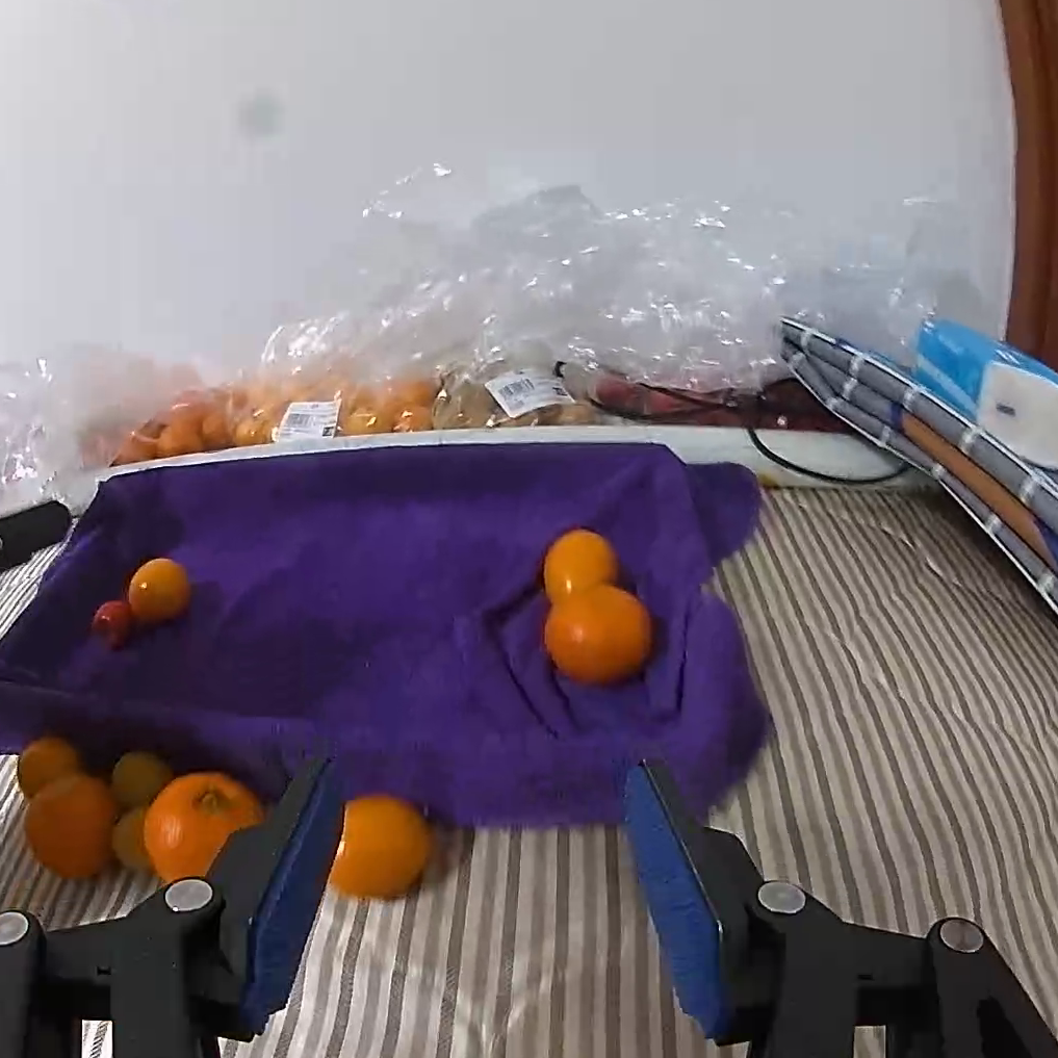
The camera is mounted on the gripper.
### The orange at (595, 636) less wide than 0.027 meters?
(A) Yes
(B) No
B

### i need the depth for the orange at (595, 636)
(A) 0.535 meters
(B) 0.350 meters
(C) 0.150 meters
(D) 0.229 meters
D

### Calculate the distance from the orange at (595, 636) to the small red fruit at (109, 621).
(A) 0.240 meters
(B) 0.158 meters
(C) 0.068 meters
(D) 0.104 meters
A

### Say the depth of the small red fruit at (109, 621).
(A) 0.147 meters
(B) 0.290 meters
B

